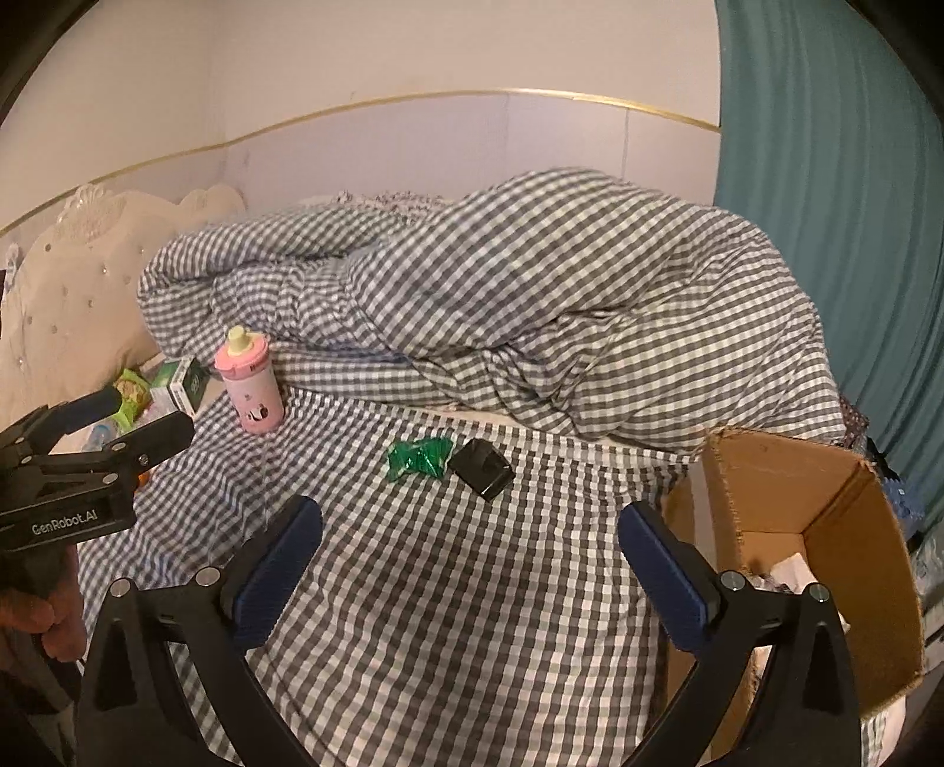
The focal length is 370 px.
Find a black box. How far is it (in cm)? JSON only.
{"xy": [481, 467], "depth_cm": 39.9}
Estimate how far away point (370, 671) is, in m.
0.237
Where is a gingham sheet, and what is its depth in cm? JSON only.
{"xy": [449, 589], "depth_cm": 31.0}
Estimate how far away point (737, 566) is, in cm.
16.6
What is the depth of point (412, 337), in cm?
46.0
